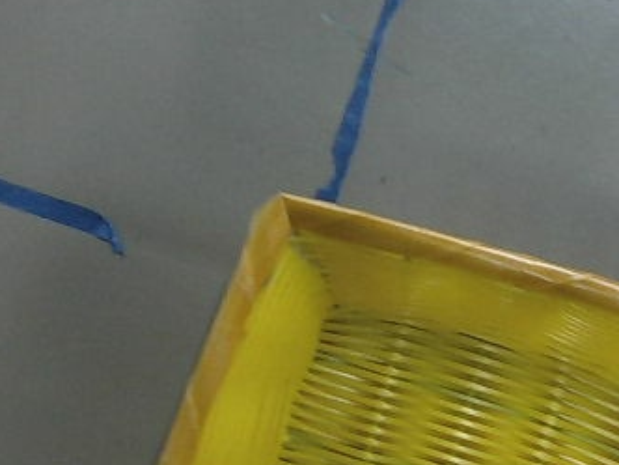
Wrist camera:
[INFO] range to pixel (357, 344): 14.3 inches
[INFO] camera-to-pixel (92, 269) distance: 15.1 inches
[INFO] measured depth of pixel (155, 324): 15.0 inches
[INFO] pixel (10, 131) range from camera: 15.3 inches
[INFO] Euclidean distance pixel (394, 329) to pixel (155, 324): 4.0 inches
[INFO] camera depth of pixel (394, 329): 14.3 inches
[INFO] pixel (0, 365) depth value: 15.1 inches
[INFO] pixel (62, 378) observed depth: 15.0 inches
